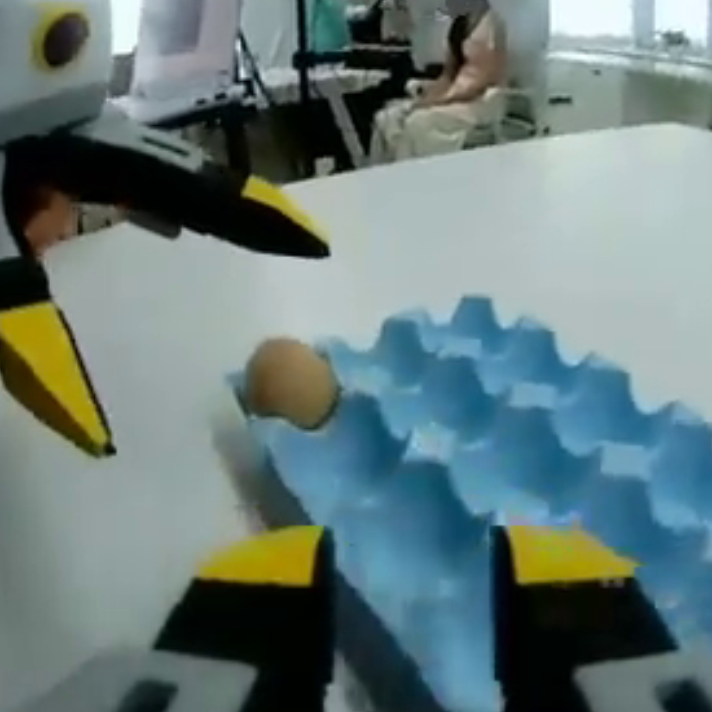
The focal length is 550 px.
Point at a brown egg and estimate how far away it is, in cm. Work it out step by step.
Pixel: (288, 374)
Edge pixels: (246, 369), (338, 396)
Apparent size = √((338 - 246)² + (396 - 369)²) = 96 px
Real size ≈ 4.0 cm
Distance from the camera = focal length × real size / apparent size = 550 × 4.0 / 96 = 22.9 cm
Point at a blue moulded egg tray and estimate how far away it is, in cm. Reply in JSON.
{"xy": [449, 410], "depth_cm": 23.1}
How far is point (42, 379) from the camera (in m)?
0.119
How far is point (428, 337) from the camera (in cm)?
27.2
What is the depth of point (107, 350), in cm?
32.3
